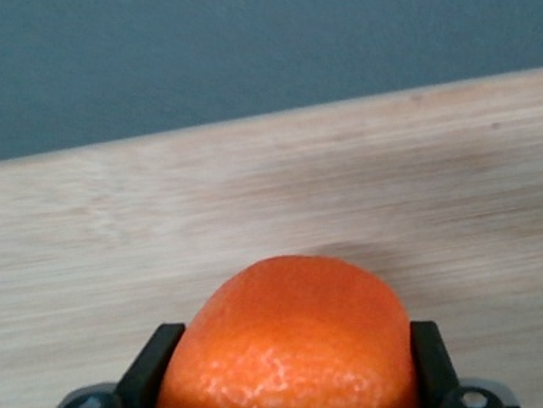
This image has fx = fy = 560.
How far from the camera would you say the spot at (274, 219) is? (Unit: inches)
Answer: 7.5 inches.
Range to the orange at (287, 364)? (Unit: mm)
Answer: 117 millimetres.
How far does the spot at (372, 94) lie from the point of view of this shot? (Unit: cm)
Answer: 18.8 centimetres.
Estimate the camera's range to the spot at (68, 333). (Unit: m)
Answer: 0.213 metres.
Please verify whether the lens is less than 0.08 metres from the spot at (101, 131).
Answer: Nope.
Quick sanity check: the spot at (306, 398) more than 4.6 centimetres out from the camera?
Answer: Yep.
